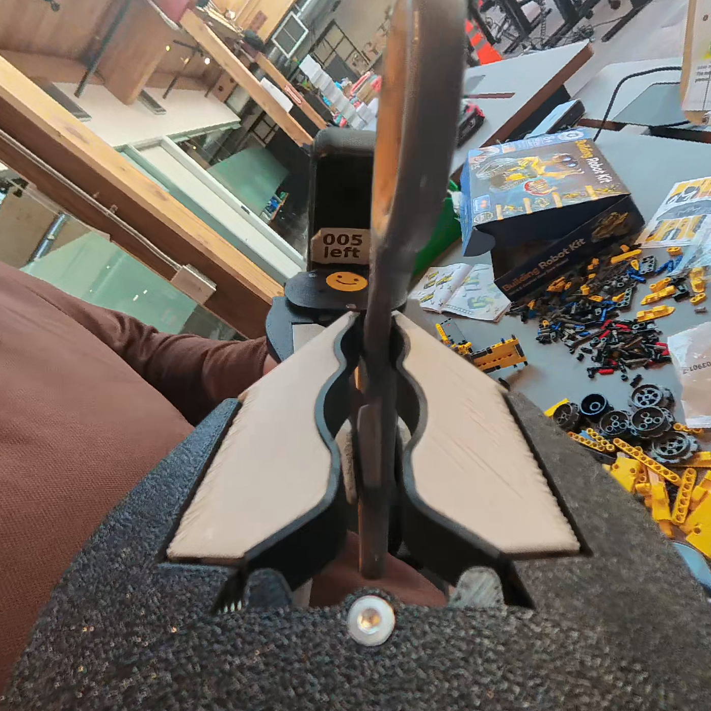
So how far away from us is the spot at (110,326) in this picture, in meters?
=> approximately 0.409 meters
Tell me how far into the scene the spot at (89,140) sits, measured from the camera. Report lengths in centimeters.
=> approximately 122.5 centimeters
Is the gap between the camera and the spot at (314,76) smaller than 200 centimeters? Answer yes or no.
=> no
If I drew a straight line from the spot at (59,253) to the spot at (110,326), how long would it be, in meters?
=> approximately 3.110 meters
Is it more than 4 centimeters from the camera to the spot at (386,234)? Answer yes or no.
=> yes
